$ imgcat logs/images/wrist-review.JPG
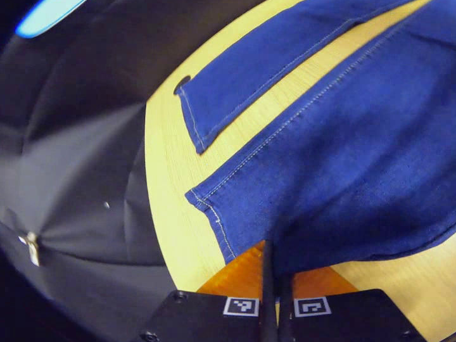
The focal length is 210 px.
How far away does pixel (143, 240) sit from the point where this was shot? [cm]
51.3 centimeters
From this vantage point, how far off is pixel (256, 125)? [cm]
20.5 centimeters
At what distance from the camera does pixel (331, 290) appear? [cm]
7.3 centimeters
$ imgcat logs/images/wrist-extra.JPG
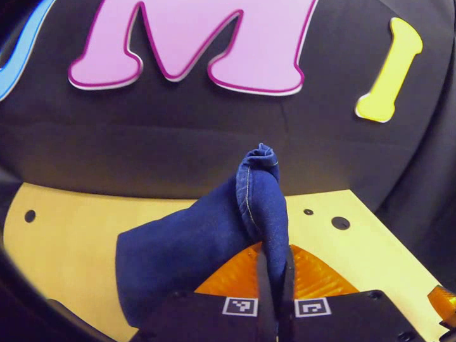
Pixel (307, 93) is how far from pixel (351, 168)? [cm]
30.9 centimeters
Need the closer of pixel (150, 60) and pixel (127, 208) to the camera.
pixel (150, 60)
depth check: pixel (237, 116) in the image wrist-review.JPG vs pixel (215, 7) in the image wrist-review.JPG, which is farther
pixel (215, 7) in the image wrist-review.JPG
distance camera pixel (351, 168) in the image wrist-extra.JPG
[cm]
47.7 centimeters
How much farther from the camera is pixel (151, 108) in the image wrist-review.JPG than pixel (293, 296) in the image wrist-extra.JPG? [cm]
38.4 centimeters
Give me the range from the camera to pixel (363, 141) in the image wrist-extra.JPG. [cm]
40.7 centimeters
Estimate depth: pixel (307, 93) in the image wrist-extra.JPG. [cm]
29.7 centimeters
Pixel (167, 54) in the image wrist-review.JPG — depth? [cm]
40.1 centimeters
